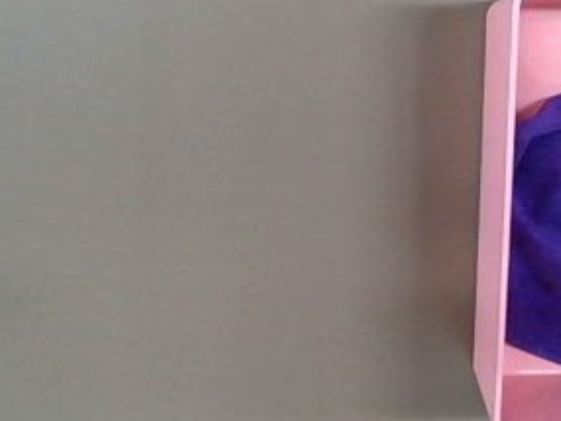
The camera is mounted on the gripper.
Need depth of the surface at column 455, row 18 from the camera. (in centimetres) 55.8 cm
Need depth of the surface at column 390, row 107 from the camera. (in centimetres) 57.4 cm
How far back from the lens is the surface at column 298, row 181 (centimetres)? 58.8 cm
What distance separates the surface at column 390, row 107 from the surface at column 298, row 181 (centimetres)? 9.1 cm
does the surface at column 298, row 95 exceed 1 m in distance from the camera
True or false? false
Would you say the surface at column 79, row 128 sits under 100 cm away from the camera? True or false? true
